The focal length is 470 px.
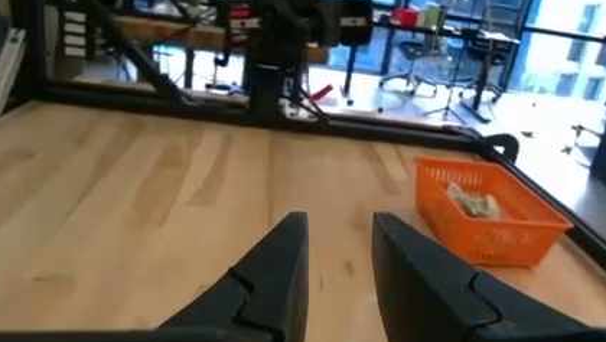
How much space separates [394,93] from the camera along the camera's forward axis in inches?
162.84

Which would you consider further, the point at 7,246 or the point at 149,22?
the point at 149,22

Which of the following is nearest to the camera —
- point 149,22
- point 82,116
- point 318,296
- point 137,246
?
point 318,296

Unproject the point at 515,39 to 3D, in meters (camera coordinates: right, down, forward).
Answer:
(1.957, -1.207, 4.253)

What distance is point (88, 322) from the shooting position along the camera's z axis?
1.045ft

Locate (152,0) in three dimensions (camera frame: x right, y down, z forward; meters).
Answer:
(-0.629, -0.711, 1.944)

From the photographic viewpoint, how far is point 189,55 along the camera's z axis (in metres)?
1.797

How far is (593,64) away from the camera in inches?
171.80

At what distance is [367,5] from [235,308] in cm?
56.3

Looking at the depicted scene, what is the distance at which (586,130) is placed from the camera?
3.840 meters

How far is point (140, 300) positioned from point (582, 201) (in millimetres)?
3235

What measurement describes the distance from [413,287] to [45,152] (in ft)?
1.895

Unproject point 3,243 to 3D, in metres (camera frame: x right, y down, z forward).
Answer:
(-0.244, 0.059, 0.384)

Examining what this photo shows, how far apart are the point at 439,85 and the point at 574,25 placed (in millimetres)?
1411

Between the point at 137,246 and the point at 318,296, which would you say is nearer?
the point at 318,296

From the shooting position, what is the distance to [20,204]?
44.1cm

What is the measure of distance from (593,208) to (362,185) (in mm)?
2876

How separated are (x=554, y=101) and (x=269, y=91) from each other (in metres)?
4.503

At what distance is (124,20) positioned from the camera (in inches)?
65.69

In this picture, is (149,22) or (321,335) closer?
(321,335)

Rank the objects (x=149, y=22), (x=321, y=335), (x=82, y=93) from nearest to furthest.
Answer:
(x=321, y=335) → (x=82, y=93) → (x=149, y=22)

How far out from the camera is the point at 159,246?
414 mm

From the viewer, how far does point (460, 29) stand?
414.2 centimetres
